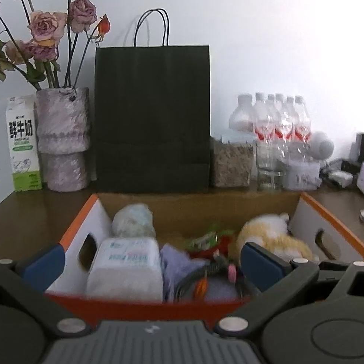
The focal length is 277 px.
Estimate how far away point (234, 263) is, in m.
0.311
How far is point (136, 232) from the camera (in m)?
0.366
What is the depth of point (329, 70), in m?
0.664
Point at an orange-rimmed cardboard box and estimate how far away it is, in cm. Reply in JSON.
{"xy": [341, 224], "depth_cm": 28.6}
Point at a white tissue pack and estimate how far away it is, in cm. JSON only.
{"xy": [124, 261], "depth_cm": 24.4}
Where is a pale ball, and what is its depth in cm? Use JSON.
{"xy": [133, 221], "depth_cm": 37.3}
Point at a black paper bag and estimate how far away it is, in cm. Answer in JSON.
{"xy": [151, 117], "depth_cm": 59.5}
